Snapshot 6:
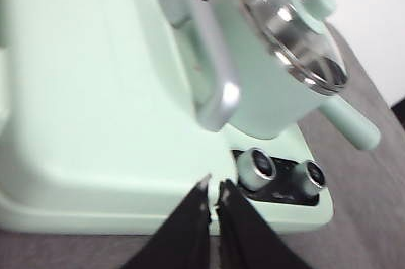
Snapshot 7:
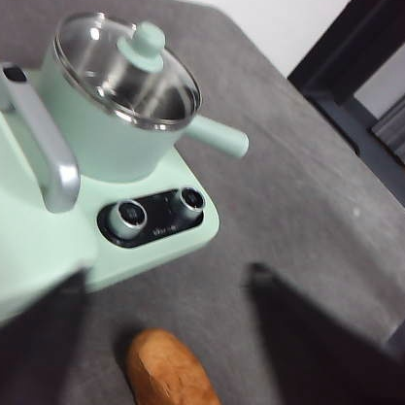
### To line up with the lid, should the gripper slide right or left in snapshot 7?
left

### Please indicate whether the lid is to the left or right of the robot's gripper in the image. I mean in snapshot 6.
right

